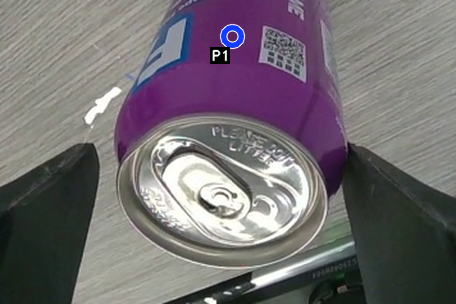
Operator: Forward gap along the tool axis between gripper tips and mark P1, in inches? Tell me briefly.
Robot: 0.5 inches from the fingertips.
